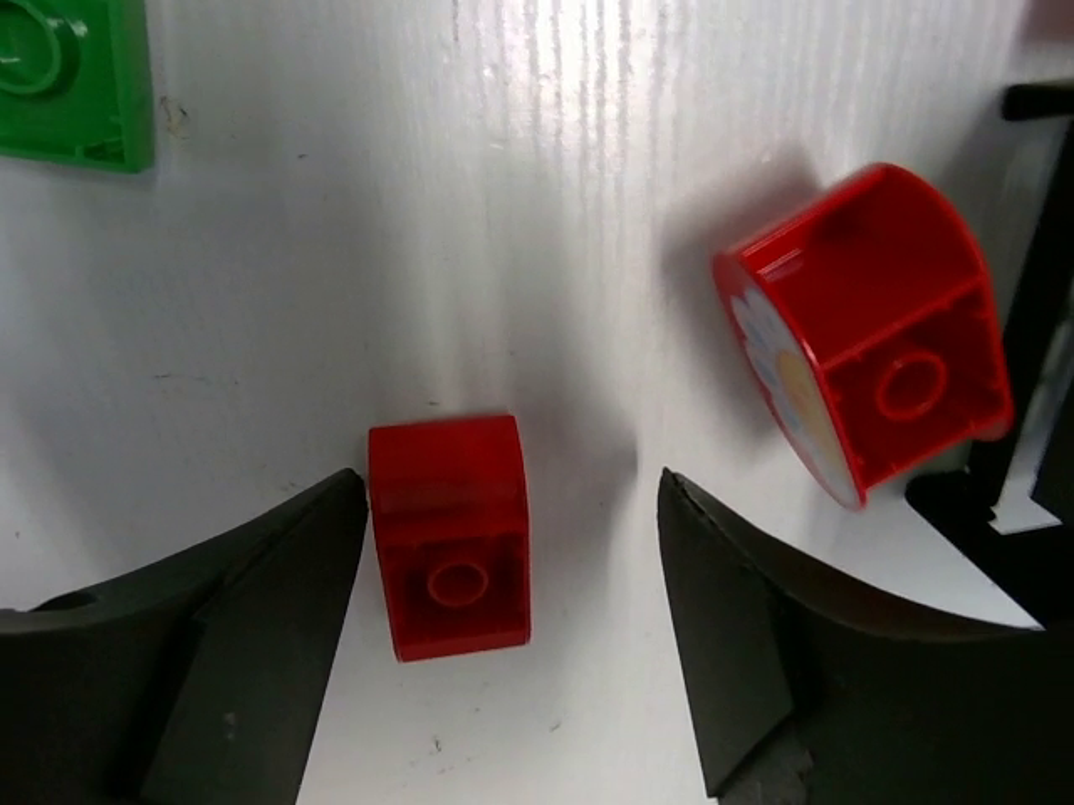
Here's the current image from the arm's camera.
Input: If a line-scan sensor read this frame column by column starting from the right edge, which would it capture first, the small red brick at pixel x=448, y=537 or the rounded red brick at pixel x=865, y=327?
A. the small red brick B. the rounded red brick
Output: B
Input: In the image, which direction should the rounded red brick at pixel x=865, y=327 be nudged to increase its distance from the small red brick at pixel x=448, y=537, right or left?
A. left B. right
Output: B
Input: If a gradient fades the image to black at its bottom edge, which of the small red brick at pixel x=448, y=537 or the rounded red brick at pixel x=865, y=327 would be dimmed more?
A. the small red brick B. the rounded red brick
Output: A
